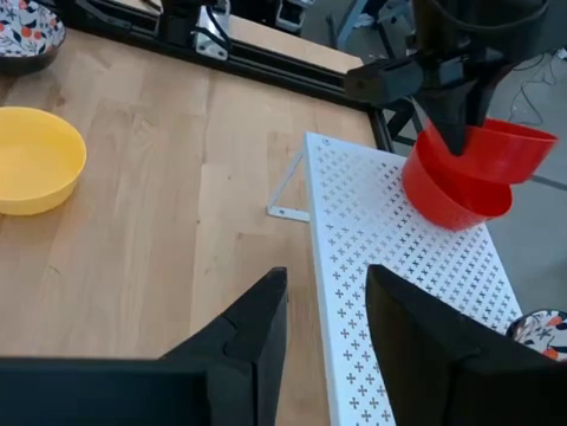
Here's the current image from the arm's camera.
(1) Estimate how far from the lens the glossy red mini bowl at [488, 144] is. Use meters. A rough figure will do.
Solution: Around 0.32 meters.
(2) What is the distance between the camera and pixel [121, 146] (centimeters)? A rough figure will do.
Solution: Depth: 48 centimeters.
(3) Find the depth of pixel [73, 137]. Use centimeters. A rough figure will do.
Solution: Close to 41 centimeters.
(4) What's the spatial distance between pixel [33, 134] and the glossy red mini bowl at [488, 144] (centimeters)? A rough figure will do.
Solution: approx 45 centimeters
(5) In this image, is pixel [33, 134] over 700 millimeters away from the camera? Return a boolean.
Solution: false
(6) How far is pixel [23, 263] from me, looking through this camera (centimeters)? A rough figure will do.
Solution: The camera is 36 centimeters from pixel [23, 263].
